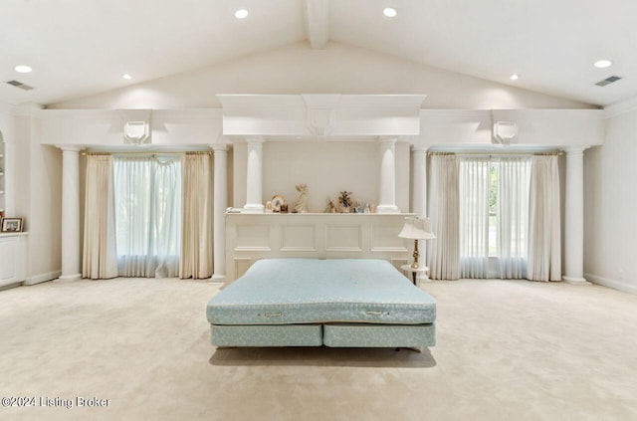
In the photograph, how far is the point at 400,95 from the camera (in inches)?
169

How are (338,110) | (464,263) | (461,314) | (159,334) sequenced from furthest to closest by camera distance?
(464,263), (338,110), (461,314), (159,334)

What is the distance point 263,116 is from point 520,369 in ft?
12.6

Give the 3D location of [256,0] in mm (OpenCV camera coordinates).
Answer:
(-715, -2415, 3621)

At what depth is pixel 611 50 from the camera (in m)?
3.39

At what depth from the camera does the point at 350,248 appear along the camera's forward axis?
4328 mm

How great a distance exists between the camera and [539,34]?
3455 mm

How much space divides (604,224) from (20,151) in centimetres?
860

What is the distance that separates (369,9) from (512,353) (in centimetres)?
392

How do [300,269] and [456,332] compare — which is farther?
[300,269]

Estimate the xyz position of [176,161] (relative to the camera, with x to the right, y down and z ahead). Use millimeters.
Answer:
(-2314, -796, 5137)

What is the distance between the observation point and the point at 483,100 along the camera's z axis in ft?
15.6

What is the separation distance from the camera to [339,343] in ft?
7.77

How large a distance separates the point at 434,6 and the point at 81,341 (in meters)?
4.77

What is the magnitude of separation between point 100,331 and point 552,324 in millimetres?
4328

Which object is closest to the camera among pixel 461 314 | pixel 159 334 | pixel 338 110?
pixel 159 334

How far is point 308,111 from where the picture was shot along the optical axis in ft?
14.0

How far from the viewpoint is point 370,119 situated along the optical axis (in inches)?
169

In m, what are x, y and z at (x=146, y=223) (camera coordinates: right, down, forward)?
(-2.81, 0.21, 5.16)

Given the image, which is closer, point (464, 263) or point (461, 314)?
point (461, 314)

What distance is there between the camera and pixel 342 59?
15.6 feet

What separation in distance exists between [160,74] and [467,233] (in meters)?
5.37
